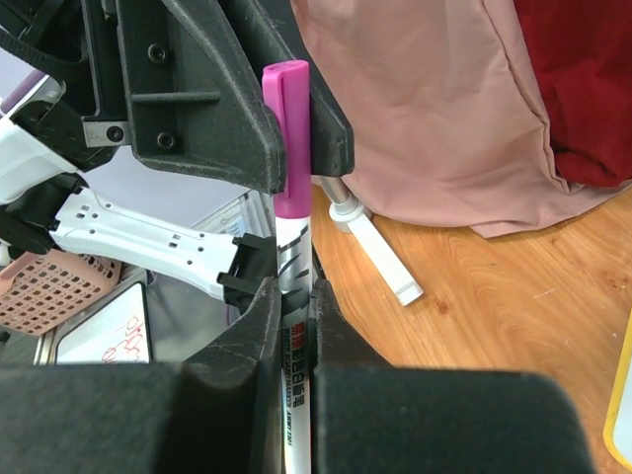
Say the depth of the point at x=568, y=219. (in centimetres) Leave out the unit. 46.7
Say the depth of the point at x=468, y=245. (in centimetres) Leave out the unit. 51.0
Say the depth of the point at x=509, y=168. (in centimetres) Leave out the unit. 48.9
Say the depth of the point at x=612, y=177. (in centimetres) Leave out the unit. 42.1
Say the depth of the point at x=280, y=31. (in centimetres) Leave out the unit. 12.4
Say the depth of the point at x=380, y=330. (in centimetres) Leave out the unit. 50.4
